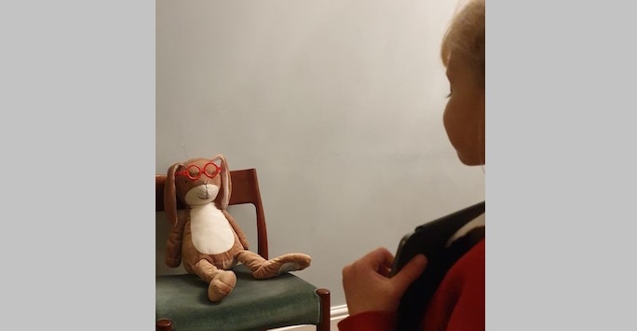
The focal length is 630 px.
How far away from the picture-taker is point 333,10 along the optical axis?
3.54ft

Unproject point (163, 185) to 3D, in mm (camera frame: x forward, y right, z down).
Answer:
(1239, -306, 39)

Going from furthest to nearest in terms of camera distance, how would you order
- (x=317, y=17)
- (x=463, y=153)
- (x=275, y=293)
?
(x=275, y=293)
(x=317, y=17)
(x=463, y=153)

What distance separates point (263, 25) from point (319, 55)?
0.12 metres

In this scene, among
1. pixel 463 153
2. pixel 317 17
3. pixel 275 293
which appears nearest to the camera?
pixel 463 153

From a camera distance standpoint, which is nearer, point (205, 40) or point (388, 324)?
point (388, 324)

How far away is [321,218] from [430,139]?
28 centimetres

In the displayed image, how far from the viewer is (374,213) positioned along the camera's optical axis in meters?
1.01

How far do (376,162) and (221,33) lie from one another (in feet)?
1.22

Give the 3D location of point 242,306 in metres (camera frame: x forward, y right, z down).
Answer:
(1.29, -0.16, 0.29)

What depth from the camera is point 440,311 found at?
0.89m

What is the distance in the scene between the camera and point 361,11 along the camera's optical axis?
3.45 ft

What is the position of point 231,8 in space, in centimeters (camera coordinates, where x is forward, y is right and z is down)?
(112, -16, -28)

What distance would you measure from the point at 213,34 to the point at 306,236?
41 cm

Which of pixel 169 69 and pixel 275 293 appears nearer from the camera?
pixel 169 69

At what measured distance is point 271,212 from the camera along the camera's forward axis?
1.20 meters

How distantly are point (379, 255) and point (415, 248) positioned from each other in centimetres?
6

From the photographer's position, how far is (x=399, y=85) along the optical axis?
3.40ft

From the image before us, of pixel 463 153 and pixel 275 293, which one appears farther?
pixel 275 293

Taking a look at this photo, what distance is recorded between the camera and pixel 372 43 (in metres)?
1.05

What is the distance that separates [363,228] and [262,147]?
273 mm

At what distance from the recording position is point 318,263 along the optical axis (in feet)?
3.69

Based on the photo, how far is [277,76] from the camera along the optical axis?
3.74 ft
